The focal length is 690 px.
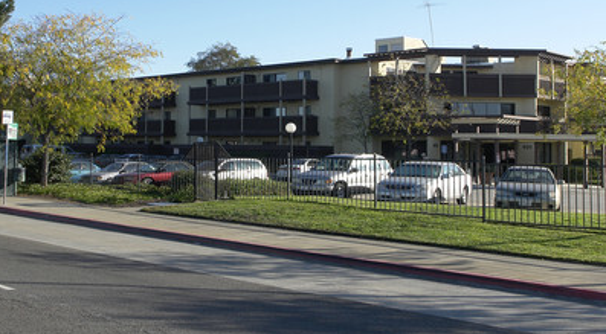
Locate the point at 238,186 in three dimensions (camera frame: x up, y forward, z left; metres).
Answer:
(-0.61, 21.80, 2.00)

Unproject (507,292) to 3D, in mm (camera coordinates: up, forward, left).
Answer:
(-1729, 9690, -2835)

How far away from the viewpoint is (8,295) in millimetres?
8494

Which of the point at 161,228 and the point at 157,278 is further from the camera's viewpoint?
the point at 161,228

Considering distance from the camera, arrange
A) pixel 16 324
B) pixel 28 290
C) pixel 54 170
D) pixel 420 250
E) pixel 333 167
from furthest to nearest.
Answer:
pixel 54 170
pixel 333 167
pixel 420 250
pixel 28 290
pixel 16 324

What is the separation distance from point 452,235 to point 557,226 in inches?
100

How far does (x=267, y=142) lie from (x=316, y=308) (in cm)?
4577

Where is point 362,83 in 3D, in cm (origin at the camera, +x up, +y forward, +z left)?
(609, 4993, -432)

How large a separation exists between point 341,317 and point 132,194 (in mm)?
16188

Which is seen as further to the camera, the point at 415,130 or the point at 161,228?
the point at 415,130

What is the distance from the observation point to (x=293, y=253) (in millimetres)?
12568

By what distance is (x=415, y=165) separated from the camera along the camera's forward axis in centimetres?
1817

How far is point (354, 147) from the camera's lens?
50531 millimetres

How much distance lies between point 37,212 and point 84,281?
1053 centimetres

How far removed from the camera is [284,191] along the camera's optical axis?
22097 millimetres

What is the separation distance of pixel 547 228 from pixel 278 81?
38220mm

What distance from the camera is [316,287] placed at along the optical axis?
969 centimetres

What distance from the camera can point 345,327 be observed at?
738 centimetres

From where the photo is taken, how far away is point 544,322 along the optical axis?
790 cm

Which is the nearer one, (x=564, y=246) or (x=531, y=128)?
(x=564, y=246)

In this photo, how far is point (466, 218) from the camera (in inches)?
640

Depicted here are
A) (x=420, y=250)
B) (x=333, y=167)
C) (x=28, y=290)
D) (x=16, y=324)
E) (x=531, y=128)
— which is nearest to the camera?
(x=16, y=324)

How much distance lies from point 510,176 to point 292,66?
122 ft
